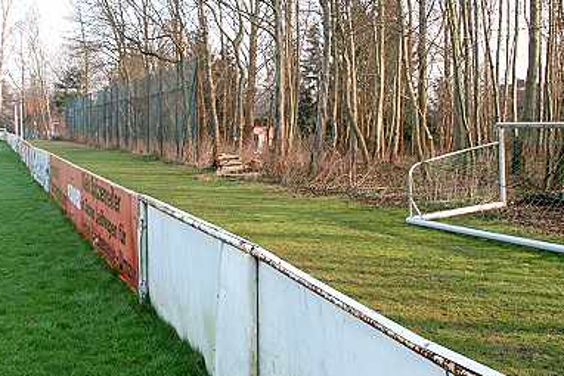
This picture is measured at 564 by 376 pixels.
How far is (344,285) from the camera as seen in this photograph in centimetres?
743

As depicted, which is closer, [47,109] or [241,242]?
[241,242]

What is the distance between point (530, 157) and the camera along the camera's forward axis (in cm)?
1410

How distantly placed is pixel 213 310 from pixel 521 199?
8742 mm

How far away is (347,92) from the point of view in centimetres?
1910

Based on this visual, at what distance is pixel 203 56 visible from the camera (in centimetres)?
2812

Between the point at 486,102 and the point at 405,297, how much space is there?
19.7 meters

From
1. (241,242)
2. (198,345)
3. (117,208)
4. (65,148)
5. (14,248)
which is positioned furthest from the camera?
(65,148)

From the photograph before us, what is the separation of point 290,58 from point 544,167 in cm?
1652

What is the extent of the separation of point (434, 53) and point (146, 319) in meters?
23.1

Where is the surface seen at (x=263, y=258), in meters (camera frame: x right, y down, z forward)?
(-0.09, 0.34, 3.90)

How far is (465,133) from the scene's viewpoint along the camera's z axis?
16.0 metres

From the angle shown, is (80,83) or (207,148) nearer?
(207,148)

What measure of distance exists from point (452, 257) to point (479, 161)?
489 cm

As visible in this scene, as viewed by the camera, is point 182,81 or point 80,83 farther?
point 80,83

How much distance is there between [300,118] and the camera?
1502 inches

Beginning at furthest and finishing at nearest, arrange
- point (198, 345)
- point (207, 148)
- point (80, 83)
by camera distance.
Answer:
point (80, 83) → point (207, 148) → point (198, 345)

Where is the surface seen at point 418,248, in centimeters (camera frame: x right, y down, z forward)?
(160, 71, 958)

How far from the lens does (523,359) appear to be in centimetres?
505

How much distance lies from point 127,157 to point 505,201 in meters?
25.8

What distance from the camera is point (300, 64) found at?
111 ft

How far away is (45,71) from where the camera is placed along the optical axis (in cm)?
7436

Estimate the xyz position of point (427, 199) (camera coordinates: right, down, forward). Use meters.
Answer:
(2.49, 0.20, 13.97)
